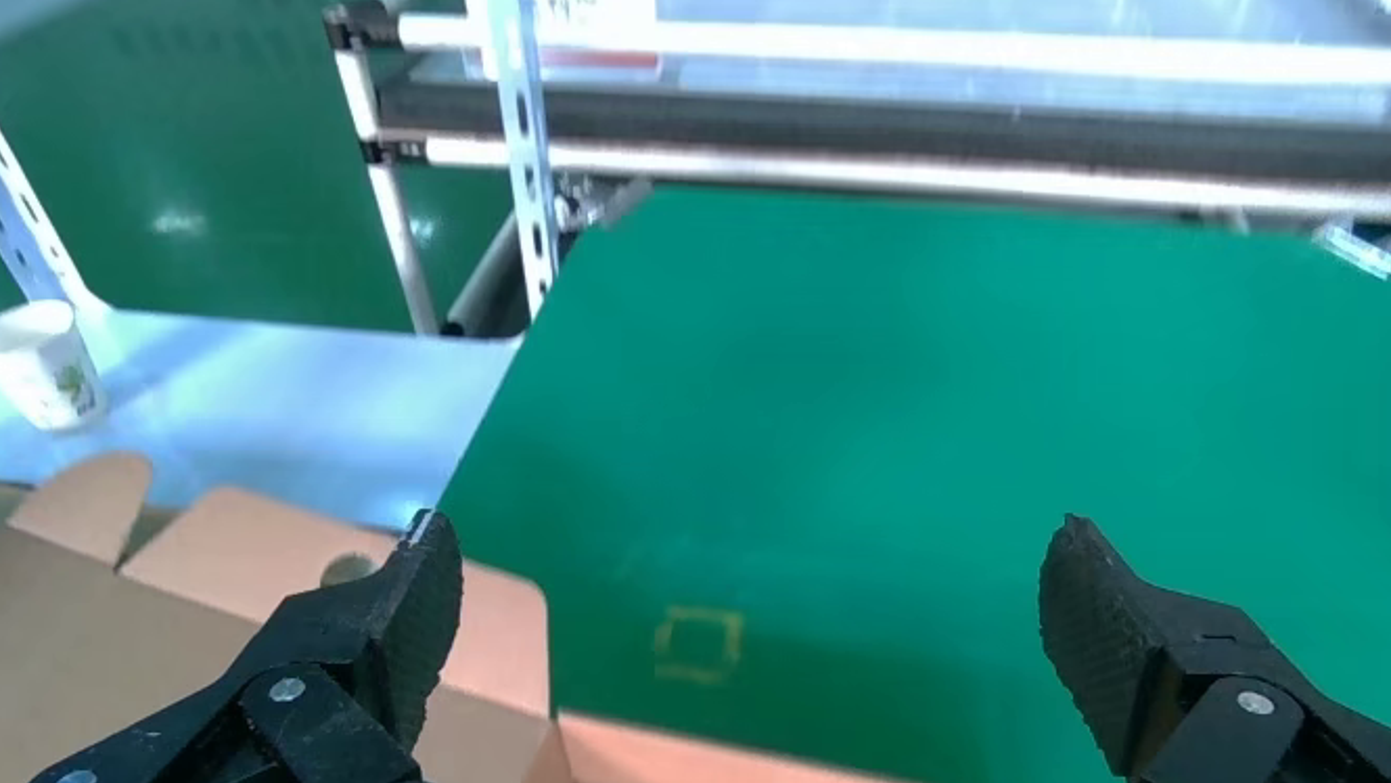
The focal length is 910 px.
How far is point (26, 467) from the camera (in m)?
0.63
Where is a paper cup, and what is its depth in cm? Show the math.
Position in the image: (24, 346)
Edges: (11, 311), (56, 430)
Size in pixels = sqrt((56 - 11)^2 + (430 - 311)^2) = 127 px
Actual size: about 9.0 cm
Depth = focal length * actual size / size in pixels = 910 * 9.0 / 127 = 64.5 cm
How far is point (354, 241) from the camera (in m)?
2.10
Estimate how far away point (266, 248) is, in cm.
208.2
